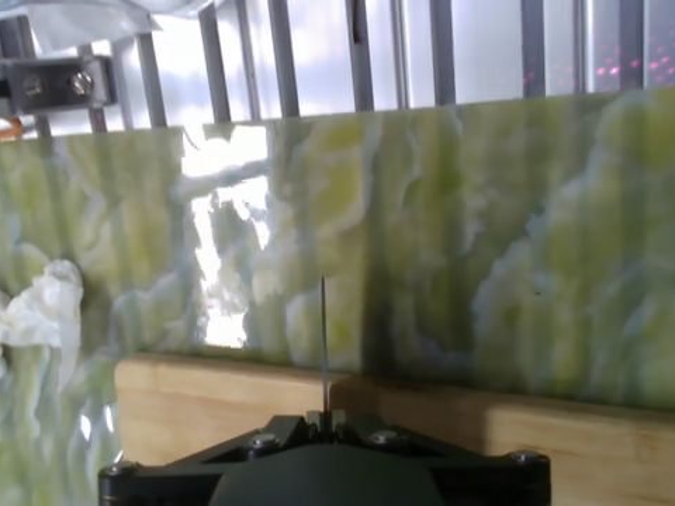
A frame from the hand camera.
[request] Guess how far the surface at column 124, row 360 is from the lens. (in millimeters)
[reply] 387 millimeters.
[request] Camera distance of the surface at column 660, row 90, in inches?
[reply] 10.7 inches.
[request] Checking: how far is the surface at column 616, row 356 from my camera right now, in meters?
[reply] 0.305 meters.
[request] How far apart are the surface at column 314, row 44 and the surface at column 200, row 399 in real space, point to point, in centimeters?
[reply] 20.8 centimeters.
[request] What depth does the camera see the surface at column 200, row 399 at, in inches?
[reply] 14.6 inches.
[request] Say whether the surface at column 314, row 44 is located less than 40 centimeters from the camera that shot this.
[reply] Yes.
